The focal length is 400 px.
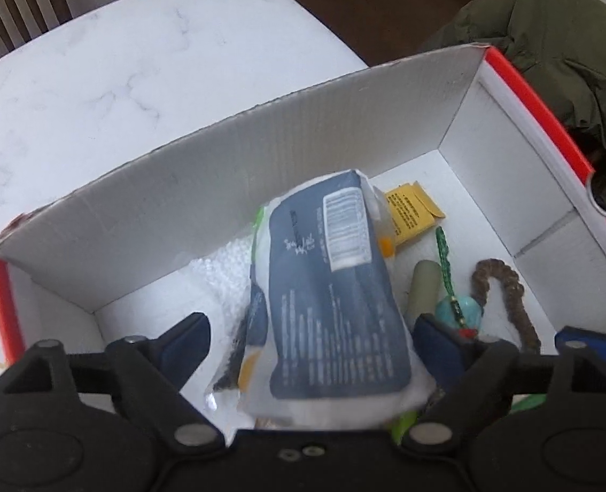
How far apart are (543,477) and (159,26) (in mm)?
421

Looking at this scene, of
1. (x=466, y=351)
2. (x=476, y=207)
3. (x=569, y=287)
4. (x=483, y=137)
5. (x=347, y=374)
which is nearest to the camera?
(x=466, y=351)

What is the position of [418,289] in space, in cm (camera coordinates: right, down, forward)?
(6.6, 2.6, 22.4)

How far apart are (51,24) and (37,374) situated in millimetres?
1071

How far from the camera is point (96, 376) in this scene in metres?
0.086

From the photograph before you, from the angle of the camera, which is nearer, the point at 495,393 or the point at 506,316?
the point at 495,393

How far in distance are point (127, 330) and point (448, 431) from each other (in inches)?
8.65

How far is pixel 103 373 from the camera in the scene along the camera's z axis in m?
0.086

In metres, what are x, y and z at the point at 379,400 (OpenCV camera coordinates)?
(0.028, 0.058, 0.141)

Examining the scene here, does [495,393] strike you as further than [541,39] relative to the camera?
No

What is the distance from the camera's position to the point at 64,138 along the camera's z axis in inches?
11.20

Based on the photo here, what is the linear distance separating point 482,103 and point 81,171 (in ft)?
0.954

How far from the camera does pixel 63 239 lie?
0.163m

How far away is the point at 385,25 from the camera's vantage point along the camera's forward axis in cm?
141.7

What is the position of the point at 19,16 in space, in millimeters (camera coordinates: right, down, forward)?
(-716, -558, 681)

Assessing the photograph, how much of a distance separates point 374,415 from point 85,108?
323 millimetres

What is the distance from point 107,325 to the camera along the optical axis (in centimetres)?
23.3

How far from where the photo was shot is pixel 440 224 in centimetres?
26.6

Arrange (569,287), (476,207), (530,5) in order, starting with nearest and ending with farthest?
1. (569,287)
2. (476,207)
3. (530,5)

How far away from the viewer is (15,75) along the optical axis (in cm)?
31.3

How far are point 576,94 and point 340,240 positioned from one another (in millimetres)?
491

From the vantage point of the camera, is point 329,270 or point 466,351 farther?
point 329,270

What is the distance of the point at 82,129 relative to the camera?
28.8 cm
